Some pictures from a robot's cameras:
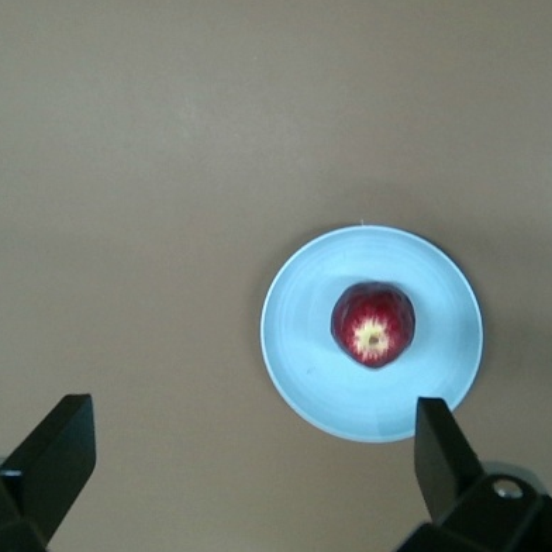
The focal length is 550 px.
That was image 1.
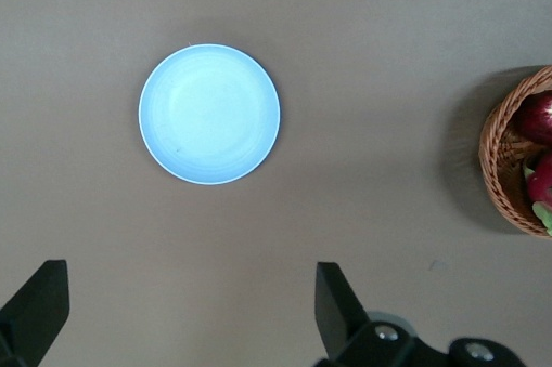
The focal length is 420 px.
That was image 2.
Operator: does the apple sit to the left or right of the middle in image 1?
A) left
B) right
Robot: B)
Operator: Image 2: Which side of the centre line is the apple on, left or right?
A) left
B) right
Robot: B)
